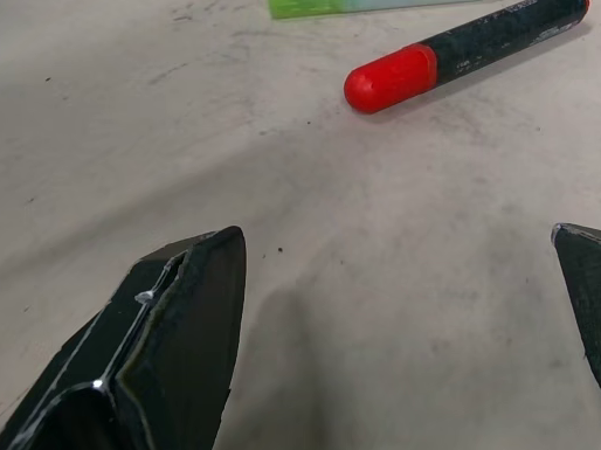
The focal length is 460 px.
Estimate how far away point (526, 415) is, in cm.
9.3
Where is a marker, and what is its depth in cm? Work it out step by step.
Pixel: (428, 63)
Edges: (458, 27), (476, 69)
Size in pixels = sqrt((476 - 458)**2 + (69 - 27)**2) = 46 px
True size ~ 1.7 cm
Distance = focal length * true size / size in pixels = 460 * 1.7 / 46 = 17.0 cm
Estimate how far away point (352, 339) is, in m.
0.10
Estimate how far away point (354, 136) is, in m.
0.15
